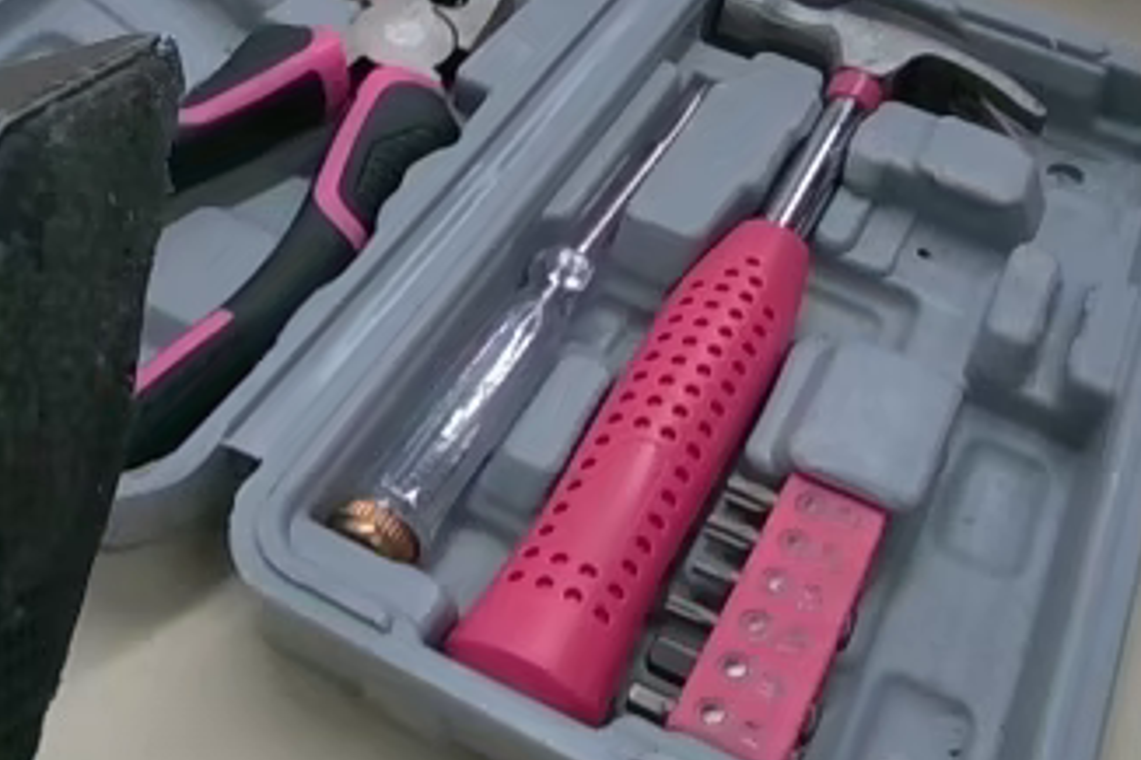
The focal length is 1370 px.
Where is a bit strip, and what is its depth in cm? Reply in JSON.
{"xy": [775, 625], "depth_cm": 18.6}
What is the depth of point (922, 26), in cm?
30.0
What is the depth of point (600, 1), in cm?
30.0
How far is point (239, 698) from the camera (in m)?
0.190
